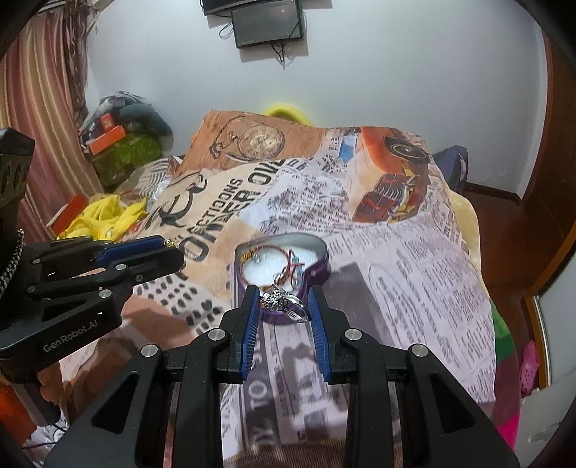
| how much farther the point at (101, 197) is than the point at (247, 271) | 57 cm |
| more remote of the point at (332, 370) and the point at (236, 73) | the point at (236, 73) |
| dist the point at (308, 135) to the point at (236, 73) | 89 cm |
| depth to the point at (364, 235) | 27 cm |
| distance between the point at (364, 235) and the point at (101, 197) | 112 cm |
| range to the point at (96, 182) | 129 cm |
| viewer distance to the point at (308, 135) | 67 cm |
